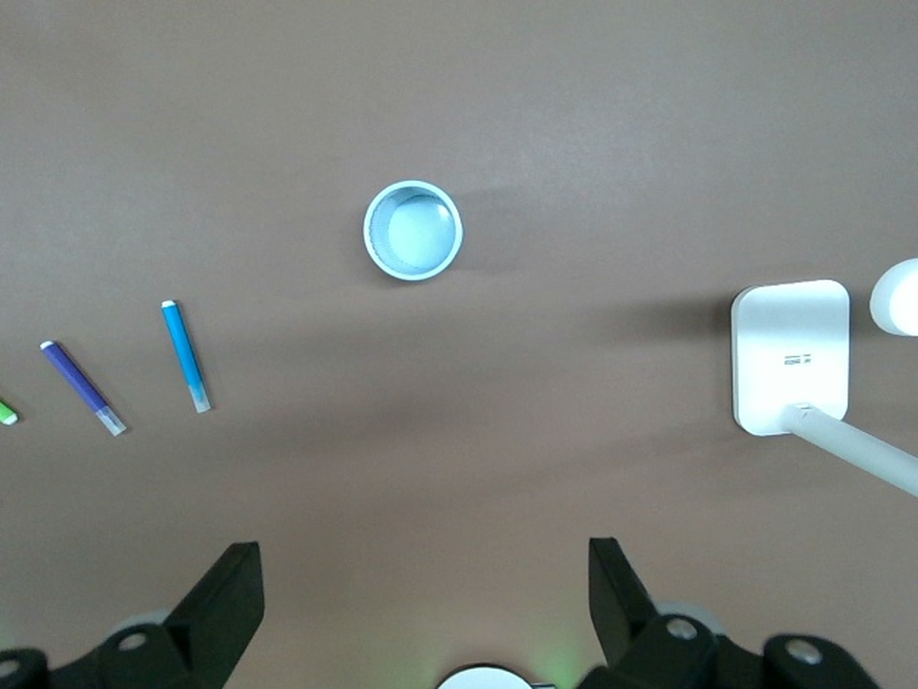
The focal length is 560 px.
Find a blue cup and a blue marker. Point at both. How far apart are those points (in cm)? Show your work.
Blue cup: pixel (413, 231), depth: about 59.9 cm
Blue marker: pixel (184, 358), depth: about 62.9 cm
Difference across the image: about 29.8 cm
Depth difference = 62.9 - 59.9 = 3.0 cm
Total distance = sqrt(difference across the image^2 + depth difference^2) = sqrt(29.8^2 + 3.0^2) = 30.0 cm
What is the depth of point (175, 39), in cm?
57.1
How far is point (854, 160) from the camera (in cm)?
57.3
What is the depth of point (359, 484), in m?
0.667
